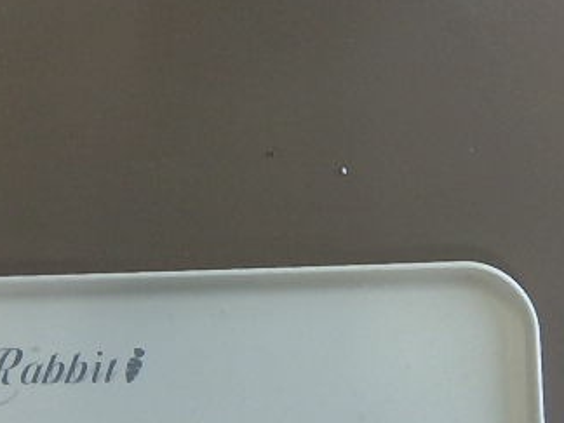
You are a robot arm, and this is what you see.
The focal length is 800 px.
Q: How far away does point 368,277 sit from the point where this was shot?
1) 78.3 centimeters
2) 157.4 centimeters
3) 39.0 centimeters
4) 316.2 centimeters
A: 3
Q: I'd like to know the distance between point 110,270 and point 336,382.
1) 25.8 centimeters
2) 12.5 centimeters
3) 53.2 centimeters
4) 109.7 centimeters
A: 2
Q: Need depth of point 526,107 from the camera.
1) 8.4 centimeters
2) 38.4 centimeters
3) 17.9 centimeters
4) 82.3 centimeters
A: 2
